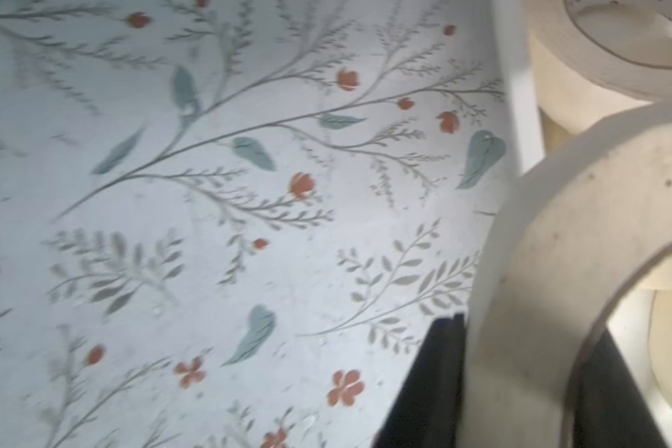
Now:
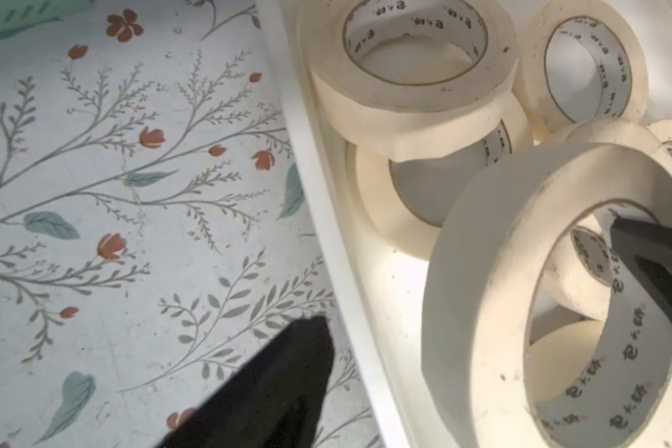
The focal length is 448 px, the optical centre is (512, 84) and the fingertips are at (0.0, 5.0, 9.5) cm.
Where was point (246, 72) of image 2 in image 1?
[441, 23]
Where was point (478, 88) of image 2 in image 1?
out of view
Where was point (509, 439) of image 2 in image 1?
out of view
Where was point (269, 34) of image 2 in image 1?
out of view
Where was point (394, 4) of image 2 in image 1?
out of view
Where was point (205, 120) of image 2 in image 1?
[397, 69]
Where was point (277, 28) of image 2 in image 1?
out of view
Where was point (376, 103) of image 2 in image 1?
[608, 82]
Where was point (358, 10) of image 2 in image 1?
out of view
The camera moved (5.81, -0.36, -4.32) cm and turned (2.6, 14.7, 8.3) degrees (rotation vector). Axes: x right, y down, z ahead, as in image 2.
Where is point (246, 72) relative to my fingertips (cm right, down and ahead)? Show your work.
In image 1: (441, 23)
Lens distortion: small
With the camera's turn undone = (441, 23) rotated by (-2.6, -14.7, -8.3) degrees = (309, 60)
Parallax in x = 309 − 246 = 63 px
Pixels from centre = 309 − 512 = -203 px
Depth = (focal length × move right − pixels from centre × move ahead) ÷ parallax = (448 × 5.81 − (-203) × (-4.32)) ÷ 63 = (2602.88 − 876.96) ÷ 63 = 1725.92 ÷ 63 = 27.4 cm
Right of the camera = (x − centre x) × depth ÷ focal length = (246 − 512) × 27.4 ÷ 448 = -16.3 cm
Down from the camera = (y − centre y) × depth ÷ focal length = (72 − 84) × 27.4 ÷ 448 = -0.7 cm
From the fingertips = (right, down, depth) − fingertips = (-16.3, -0.7, 27.4) − (0.0, 5.0, 9.5) = (-16.3, -5.7, 17.9) cm
Between the fingers? no
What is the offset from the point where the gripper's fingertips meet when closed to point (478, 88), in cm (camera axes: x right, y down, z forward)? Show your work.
In image 1: out of view, so can't triangulate
Depth ≈ 24.8 cm
Right of the camera = (x − centre x) × depth ÷ focal length = (478 − 512) × 24.8 ÷ 448 = -1.9 cm
Down from the camera = (y − centre y) × depth ÷ focal length = (88 − 84) × 24.8 ÷ 448 = 0.2 cm
From the fingertips = (right, down, depth) − fingertips = (-1.9, 0.2, 24.8) − (0.0, 5.0, 9.5) = (-1.9, -4.8, 15.3) cm
Between the fingers? no
